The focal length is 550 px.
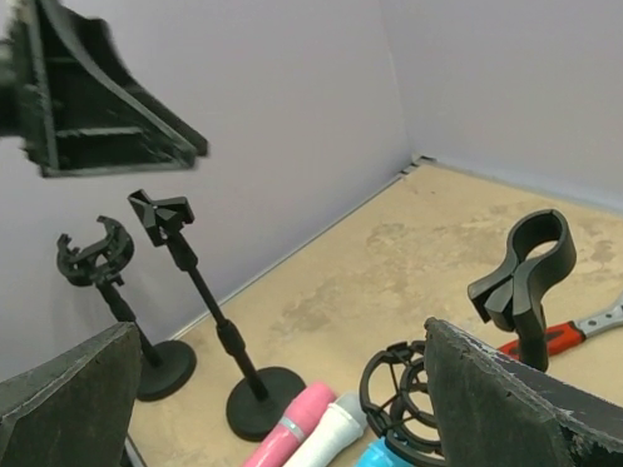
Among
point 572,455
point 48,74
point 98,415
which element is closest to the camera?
point 572,455

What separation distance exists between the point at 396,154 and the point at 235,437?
0.67 meters

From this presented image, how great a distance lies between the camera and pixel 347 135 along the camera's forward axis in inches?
40.54

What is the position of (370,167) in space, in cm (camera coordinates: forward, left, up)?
(108.5, -11.3, 12.8)

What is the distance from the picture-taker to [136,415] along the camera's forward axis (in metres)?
0.74

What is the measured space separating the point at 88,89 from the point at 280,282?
2.055 ft

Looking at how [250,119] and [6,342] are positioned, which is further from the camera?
[250,119]

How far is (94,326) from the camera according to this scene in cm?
84.5

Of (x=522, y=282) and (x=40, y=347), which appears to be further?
(x=40, y=347)

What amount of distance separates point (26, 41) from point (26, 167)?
0.50 metres

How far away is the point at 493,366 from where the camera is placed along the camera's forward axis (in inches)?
4.20

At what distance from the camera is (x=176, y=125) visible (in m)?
0.40

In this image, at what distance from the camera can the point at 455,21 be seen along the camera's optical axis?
0.87 m

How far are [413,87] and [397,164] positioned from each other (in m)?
0.16

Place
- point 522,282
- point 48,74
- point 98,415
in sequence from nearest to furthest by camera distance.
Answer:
point 98,415, point 48,74, point 522,282

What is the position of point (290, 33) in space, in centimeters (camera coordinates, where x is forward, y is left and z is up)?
(90.0, 3.6, 32.3)

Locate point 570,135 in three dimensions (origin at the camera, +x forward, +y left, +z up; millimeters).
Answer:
(817, -376, 141)

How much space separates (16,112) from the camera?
1.050 feet

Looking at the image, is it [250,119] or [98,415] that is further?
[250,119]

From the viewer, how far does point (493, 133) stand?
0.94 m

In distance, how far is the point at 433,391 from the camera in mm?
133

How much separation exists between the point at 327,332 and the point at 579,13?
1.719 feet

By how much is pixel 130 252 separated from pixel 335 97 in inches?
18.27
